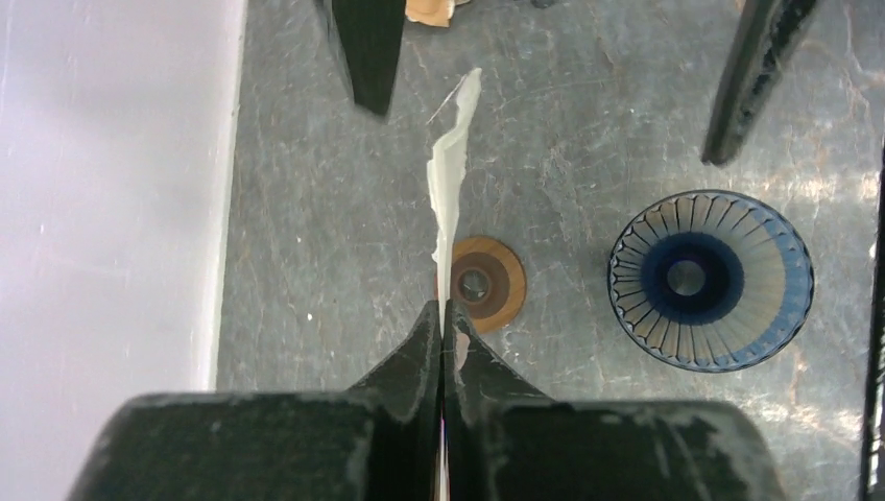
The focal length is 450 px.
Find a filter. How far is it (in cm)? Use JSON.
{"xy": [711, 273], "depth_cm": 29.2}
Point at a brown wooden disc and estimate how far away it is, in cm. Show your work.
Pixel: (483, 260)
Edges: (487, 237), (487, 332)
Apparent size = 332 - 237 = 95 px
Actual size ≈ 9.8 cm
Depth = focal length * actual size / apparent size = 450 * 9.8 / 95 = 46.4 cm
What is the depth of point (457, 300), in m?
0.465
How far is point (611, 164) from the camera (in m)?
0.440
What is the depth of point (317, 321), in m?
0.558
